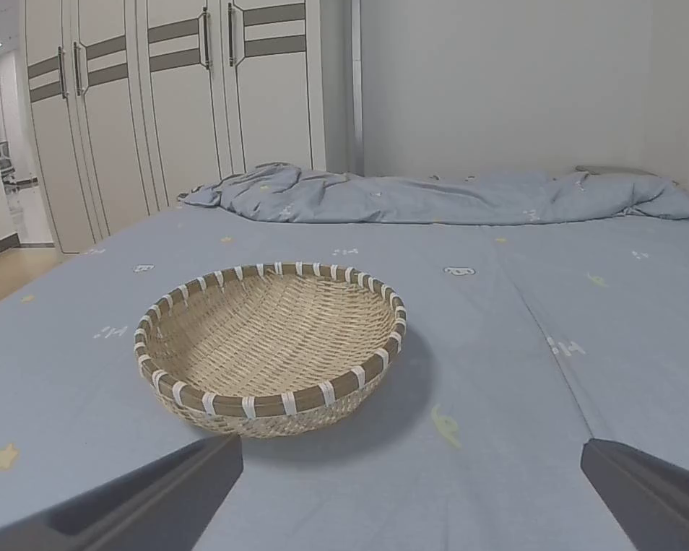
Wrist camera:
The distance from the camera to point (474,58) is 158.3 cm.
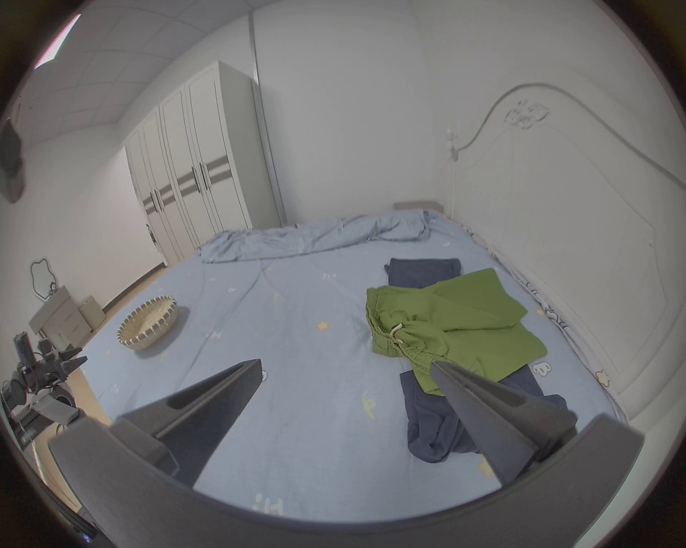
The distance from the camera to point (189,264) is 105.8 cm.
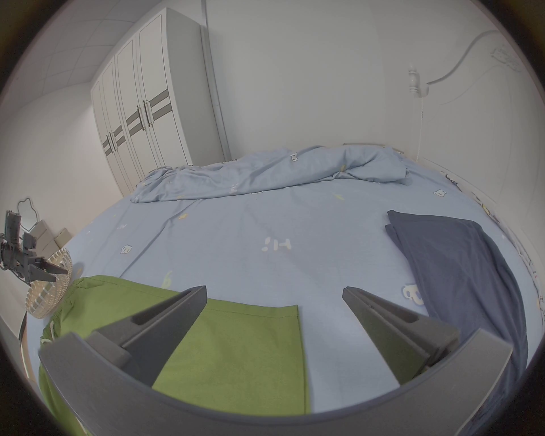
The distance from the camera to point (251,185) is 45.5 cm.
